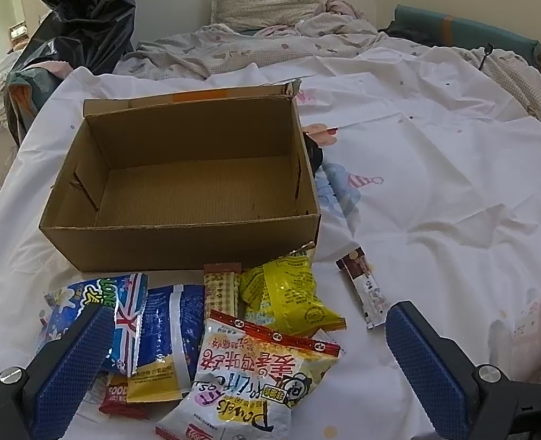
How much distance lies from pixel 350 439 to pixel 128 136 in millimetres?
429

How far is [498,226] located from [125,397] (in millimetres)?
427

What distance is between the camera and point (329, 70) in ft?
2.866

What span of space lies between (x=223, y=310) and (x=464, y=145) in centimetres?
47.5

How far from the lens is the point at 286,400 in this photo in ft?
0.609

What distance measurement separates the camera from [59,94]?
0.599m

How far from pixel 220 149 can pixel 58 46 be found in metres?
0.643

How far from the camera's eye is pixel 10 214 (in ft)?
1.386

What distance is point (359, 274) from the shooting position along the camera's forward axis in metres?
0.313

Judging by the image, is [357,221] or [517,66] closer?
[357,221]

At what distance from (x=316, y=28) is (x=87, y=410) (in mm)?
1402

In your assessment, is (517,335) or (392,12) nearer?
(517,335)

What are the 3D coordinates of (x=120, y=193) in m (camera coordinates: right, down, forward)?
(-0.211, -0.037, 0.430)

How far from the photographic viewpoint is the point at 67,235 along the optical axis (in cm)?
28.6

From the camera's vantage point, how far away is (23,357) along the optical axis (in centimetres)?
25.2

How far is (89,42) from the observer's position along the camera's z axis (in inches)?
30.30

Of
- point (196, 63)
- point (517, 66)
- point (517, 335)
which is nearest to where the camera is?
point (517, 335)

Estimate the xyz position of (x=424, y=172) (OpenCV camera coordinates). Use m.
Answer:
(0.225, -0.067, 0.440)

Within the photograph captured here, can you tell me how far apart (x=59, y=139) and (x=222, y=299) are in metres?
0.514

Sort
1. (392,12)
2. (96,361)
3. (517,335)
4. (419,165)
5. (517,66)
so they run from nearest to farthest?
(96,361) → (517,335) → (419,165) → (517,66) → (392,12)

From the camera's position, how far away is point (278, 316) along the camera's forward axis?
0.854 feet

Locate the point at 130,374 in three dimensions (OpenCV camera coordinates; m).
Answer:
(-0.105, 0.120, 0.217)

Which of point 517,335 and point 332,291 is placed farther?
point 332,291
